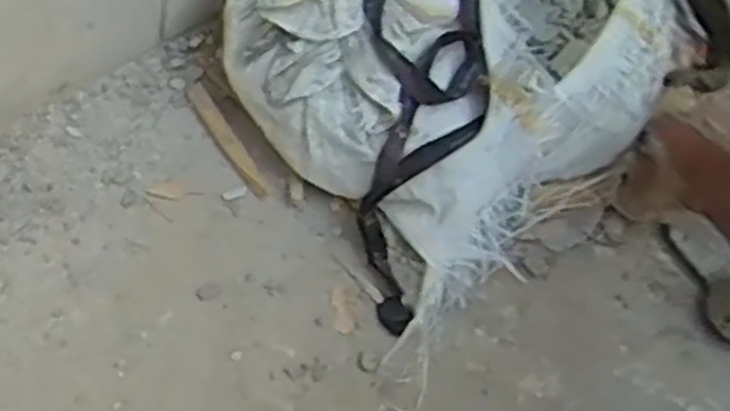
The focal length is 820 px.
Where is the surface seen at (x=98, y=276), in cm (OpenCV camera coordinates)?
(-23.2, 6.2, 68.3)

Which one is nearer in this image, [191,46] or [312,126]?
[312,126]

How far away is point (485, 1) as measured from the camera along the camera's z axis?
0.769m

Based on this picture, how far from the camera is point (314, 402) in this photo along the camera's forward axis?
26.75 inches

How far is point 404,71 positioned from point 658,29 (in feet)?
0.894

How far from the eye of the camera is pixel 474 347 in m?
0.731

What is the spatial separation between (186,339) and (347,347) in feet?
0.450

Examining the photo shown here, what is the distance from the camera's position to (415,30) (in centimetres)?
75.6

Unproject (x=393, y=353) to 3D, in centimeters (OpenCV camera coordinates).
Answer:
(2.1, 12.5, 71.1)

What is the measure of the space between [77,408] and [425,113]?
38.4 centimetres

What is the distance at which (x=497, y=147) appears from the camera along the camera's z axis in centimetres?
75.0

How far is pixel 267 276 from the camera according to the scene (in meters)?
0.723

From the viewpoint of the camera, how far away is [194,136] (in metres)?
0.767

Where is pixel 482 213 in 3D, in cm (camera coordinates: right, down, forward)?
(9.6, 0.8, 75.3)

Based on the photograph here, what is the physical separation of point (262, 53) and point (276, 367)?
0.885 ft

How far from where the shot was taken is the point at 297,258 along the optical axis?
28.82 inches

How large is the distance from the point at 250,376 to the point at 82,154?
0.848 ft

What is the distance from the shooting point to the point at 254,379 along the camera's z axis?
681 mm

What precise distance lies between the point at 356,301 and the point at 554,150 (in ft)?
0.711

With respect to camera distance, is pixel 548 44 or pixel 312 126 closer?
pixel 312 126
